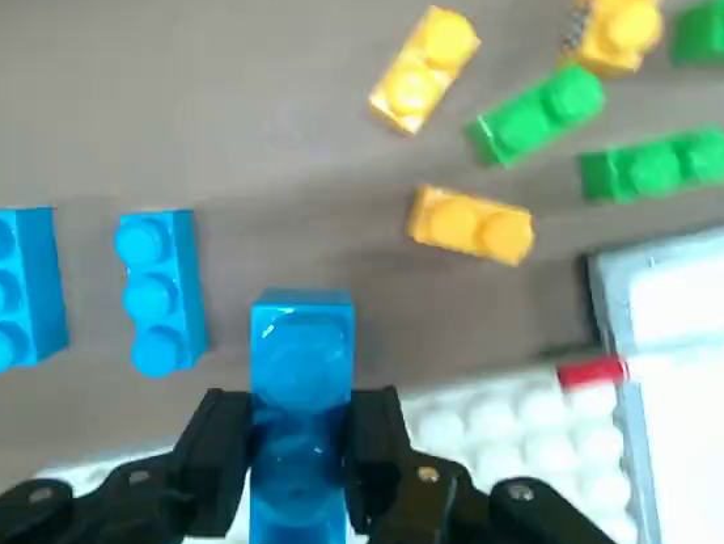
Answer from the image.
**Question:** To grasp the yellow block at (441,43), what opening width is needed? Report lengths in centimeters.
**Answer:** 3.2

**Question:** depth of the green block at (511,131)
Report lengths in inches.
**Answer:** 10.5

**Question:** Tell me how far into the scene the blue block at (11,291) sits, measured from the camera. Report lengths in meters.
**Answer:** 0.290

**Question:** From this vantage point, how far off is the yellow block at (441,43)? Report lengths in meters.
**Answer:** 0.259

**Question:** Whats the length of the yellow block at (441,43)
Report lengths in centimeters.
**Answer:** 6.3

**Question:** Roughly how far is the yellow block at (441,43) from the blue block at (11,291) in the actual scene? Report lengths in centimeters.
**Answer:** 27.6

